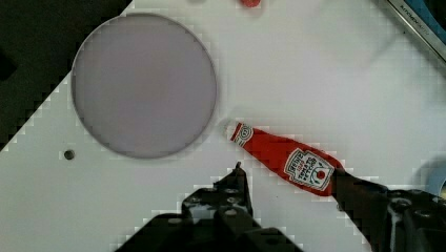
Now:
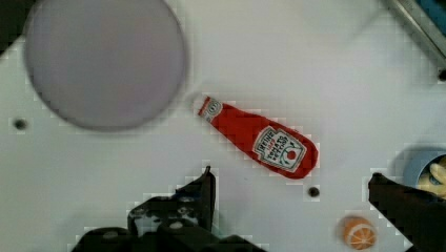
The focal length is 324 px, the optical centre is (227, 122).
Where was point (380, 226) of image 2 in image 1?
hidden
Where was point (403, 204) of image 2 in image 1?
on the gripper
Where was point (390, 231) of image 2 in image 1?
hidden
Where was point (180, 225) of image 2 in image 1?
on the gripper
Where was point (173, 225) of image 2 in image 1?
on the gripper
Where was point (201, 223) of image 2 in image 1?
on the gripper
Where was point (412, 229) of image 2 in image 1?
on the gripper
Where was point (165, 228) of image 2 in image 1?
on the gripper
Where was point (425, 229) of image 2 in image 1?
on the gripper
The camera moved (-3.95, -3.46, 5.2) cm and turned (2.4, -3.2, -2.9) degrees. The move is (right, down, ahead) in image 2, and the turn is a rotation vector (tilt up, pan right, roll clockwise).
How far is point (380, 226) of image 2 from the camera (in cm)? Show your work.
Same point in image 1: hidden, so can't triangulate
Depth ≈ 49.3 cm
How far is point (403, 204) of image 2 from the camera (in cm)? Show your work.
Same point in image 1: it moves with the camera, so can't triangulate
Depth ≈ 14.0 cm
